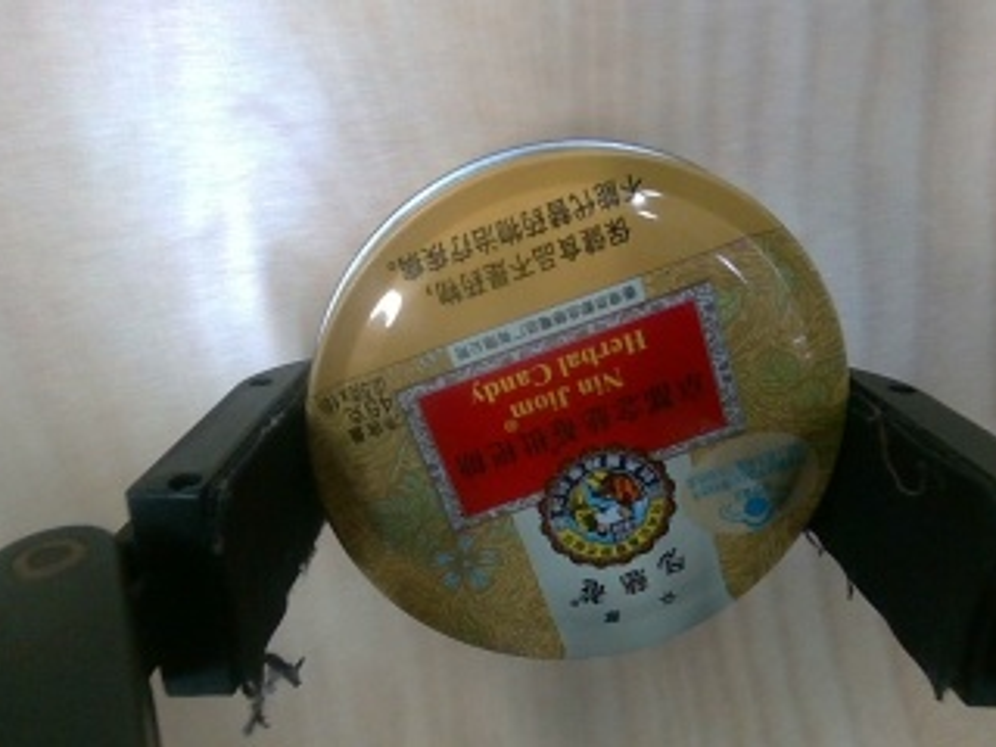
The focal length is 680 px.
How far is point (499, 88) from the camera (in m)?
0.098
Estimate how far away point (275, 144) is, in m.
0.098
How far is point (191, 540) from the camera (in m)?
0.065
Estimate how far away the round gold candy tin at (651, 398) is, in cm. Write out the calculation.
Actual size ≈ 6.4 cm
Edges: (309, 398), (845, 398)
Size in pixels = 845 − 309 = 536 px
Distance = focal length × actual size / size in pixels = 680 × 6.4 / 536 = 8.1 cm
